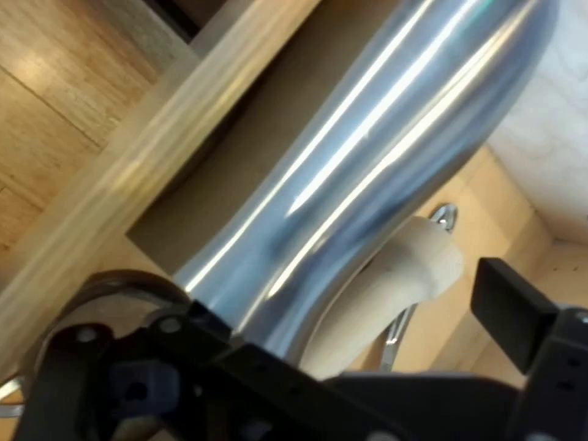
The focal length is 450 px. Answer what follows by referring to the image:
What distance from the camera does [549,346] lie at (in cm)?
10.0

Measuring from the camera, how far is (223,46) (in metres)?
0.100

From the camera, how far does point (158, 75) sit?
0.743 m

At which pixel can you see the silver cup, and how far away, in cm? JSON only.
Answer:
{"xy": [362, 153], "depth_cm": 14.6}

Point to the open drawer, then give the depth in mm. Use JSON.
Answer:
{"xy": [116, 203], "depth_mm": 96}

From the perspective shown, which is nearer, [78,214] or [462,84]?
[78,214]

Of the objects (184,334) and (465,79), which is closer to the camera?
(184,334)

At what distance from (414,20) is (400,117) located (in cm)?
2.9

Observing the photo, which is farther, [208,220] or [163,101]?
[208,220]

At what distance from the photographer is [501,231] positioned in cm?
28.6

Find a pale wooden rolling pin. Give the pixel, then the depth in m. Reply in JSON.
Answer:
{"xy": [398, 275], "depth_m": 0.211}

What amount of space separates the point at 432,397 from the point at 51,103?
758 millimetres

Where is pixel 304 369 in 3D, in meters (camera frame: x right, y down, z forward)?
(0.004, 0.064, 0.194)

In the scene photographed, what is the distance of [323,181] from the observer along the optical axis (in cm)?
14.3

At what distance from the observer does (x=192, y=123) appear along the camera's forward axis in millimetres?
99

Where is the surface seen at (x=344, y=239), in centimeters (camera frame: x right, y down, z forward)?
(1.6, 0.6, 14.9)

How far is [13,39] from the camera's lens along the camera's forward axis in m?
0.656

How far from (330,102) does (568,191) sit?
0.189m

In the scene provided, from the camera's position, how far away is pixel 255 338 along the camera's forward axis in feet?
0.446

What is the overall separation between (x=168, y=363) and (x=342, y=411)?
0.176 feet
